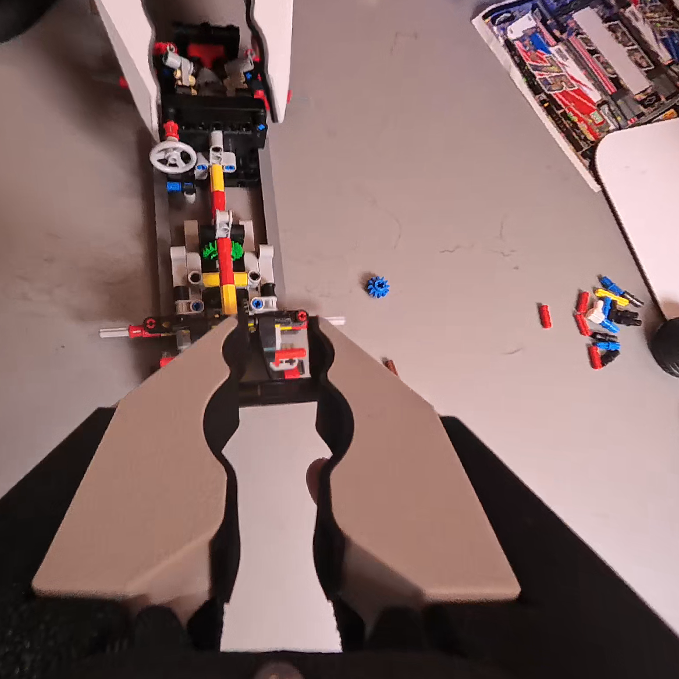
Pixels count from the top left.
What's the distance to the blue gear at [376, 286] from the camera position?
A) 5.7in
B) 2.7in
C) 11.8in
C)
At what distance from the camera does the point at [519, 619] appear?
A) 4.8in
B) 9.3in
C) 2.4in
C)
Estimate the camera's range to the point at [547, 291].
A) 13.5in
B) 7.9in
A)
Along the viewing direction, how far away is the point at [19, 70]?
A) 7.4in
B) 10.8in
B)
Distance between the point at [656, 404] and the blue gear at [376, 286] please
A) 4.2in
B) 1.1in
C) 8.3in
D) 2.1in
C)
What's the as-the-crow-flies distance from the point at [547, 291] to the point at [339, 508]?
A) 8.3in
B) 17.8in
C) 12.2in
C)
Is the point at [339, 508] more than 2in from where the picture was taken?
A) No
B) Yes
B)
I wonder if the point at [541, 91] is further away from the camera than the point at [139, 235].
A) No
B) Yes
B)
